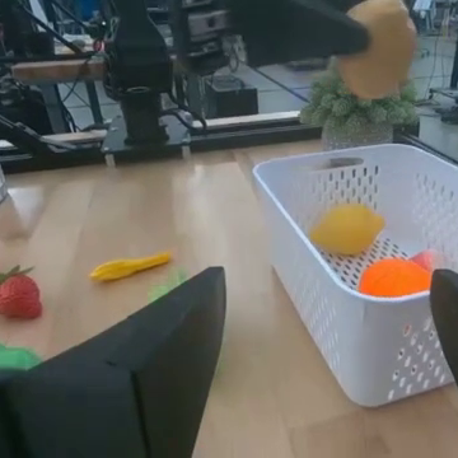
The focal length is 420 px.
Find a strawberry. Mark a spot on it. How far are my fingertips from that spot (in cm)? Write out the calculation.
Where the fingertips would meet: at (328, 297), depth: about 10.9 cm
Strawberry: at (12, 290), depth: about 29.8 cm
Forward = object depth - fingertip depth = 29.8 - 10.9 = 18.9 cm
Right of the fingertips: about -21.1 cm
Down from the fingertips: about 2.8 cm
Straight-line distance = sqrt(forward^2 + right^2 + down^2) = sqrt(18.9^2 + (-21.1)^2 + 2.8^2) = 28.5 cm
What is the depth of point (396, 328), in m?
0.194
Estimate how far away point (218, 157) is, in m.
0.611
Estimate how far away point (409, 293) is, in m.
0.265
